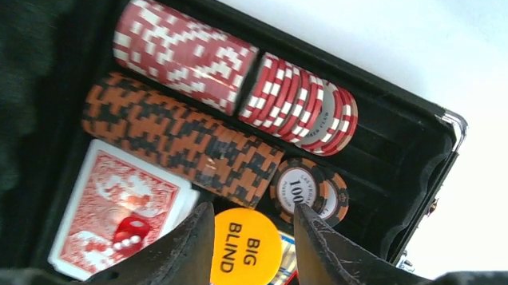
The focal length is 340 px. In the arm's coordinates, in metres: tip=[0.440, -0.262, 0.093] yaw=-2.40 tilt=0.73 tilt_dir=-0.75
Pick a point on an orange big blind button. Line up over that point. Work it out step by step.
Orange big blind button: at (247, 243)
Going straight down, the gripper lands at: (258, 190)
Gap right in the picture ≈ -0.008 m
Gap up in the picture ≈ -0.034 m
Picture right, in the arm's axes = (cos(yaw), sin(yaw)) = (cos(-2.40), sin(-2.40)) = (-0.737, -0.675)
Picture up, in the arm's axes = (-sin(yaw), cos(yaw)) = (0.675, -0.737)
Move = gap right × picture right + gap up × picture up = -0.008 × (-0.737, -0.675) + (-0.034) × (0.675, -0.737) = (-0.017, 0.030) m
Target = tip + move = (0.440, -0.262) + (-0.017, 0.030) = (0.423, -0.232) m
Distance to move = √((-0.017)² + 0.030²) = 0.034 m
Lined up to begin with (within 0.02 m)? 0.034 ≥ 0.02, so no
